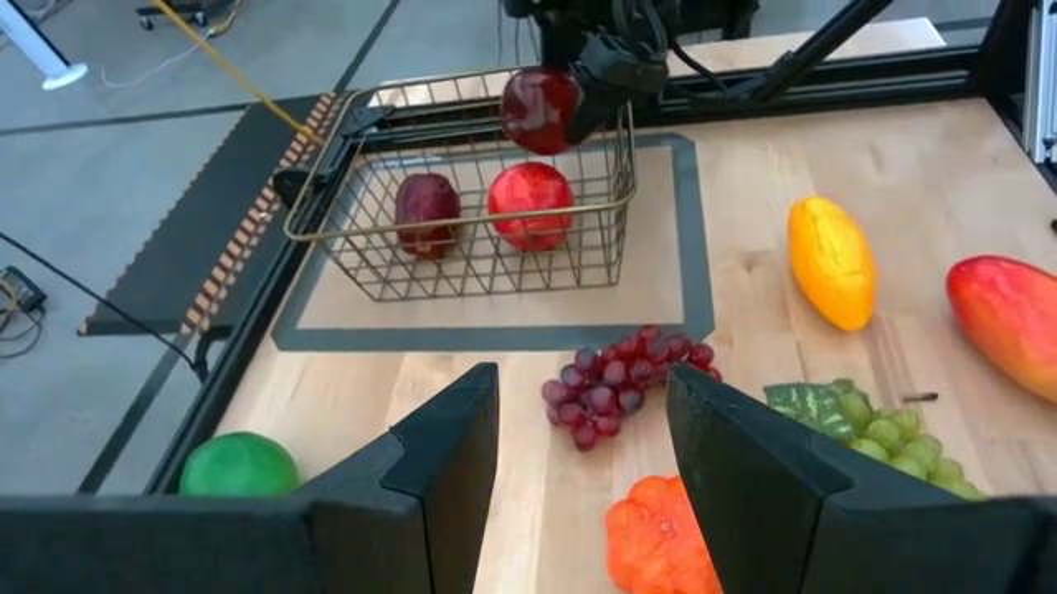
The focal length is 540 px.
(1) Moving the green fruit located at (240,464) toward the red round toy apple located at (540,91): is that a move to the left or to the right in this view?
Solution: right
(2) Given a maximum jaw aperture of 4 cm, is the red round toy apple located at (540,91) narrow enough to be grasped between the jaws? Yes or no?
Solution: No.
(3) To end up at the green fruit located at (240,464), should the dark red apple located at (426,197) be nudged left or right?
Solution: left
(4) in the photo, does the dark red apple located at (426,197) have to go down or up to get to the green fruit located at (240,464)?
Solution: down
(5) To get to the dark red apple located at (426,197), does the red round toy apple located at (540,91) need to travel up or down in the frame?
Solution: down
